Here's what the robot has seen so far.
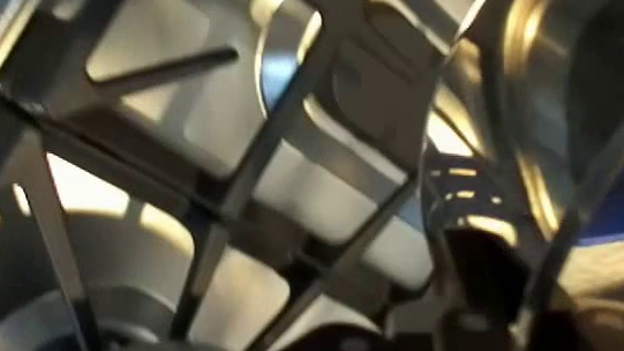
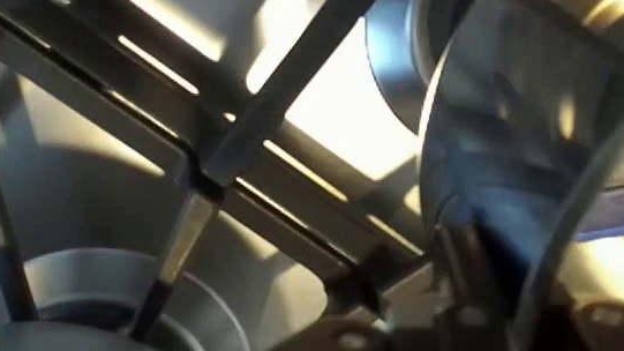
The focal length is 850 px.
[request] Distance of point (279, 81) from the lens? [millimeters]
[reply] about 278 mm
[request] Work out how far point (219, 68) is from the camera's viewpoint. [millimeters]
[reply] about 349 mm
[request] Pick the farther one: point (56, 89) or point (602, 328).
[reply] point (56, 89)
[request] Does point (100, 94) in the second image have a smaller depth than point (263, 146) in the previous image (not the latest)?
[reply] yes
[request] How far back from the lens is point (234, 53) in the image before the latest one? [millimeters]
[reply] about 368 mm
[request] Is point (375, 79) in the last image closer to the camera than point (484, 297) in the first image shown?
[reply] no
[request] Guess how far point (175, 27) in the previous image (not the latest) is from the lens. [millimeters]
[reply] about 367 mm
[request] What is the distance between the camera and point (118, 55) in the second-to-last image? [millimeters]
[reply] about 351 mm
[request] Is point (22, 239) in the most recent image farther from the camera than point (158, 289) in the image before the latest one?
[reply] no
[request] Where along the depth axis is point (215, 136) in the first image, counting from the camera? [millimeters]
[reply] about 408 mm
